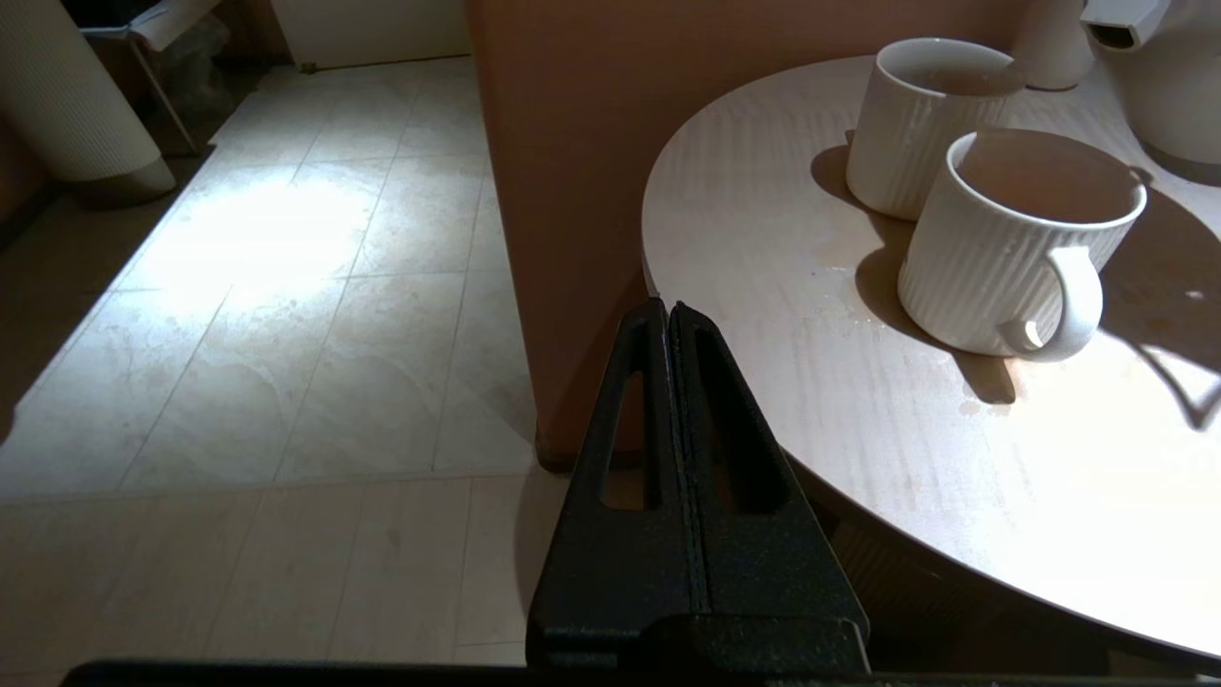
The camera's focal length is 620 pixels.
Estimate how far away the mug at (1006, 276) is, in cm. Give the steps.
Real size ≈ 12.5 cm
Endpoints: (977, 352), (1061, 137)
Size in the image = sqrt((1061 - 977)^2 + (352 - 137)^2) = 231 px
Distance = focal length * real size / size in the image = 620 * 12.5 / 231 = 33.5 cm
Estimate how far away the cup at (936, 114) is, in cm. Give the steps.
Real size ≈ 12.7 cm
Endpoints: (904, 219), (959, 41)
Size in the image = sqrt((959 - 904)^2 + (219 - 41)^2) = 186 px
Distance = focal length * real size / size in the image = 620 * 12.7 / 186 = 42.3 cm
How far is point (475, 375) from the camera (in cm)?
137.1
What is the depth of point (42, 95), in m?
1.61
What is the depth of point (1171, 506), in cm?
27.8
